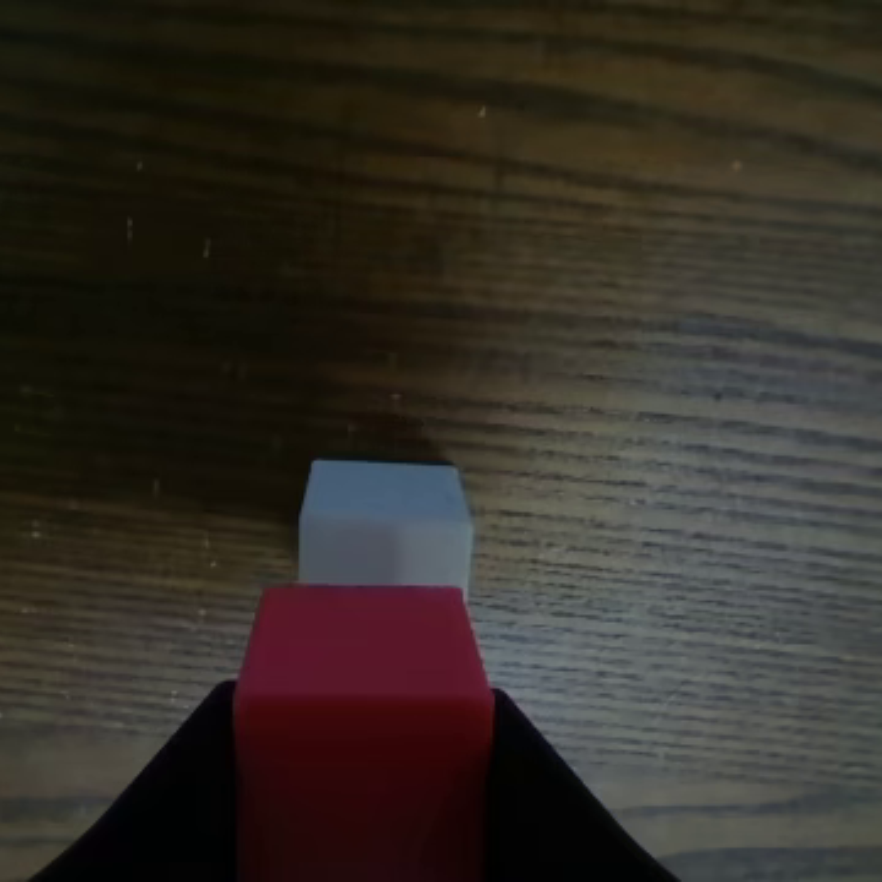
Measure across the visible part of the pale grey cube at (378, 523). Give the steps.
Real size ~ 2.5 cm
Opposite edges: (299, 520), (471, 527)
Size in pixels = sqrt((471 - 299)**2 + (527 - 520)**2) = 172 px
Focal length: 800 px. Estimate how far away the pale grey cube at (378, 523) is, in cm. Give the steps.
Distance from the camera = focal length * real size / size in pixels = 800 * 2.5 / 172 = 11.6 cm
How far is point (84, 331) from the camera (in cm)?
13.7
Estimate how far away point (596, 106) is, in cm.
12.5
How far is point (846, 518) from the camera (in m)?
0.144
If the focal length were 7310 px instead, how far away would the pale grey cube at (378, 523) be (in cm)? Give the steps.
Distance from the camera = focal length * real size / size in pixels = 7310 * 2.5 / 172 = 106.2 cm
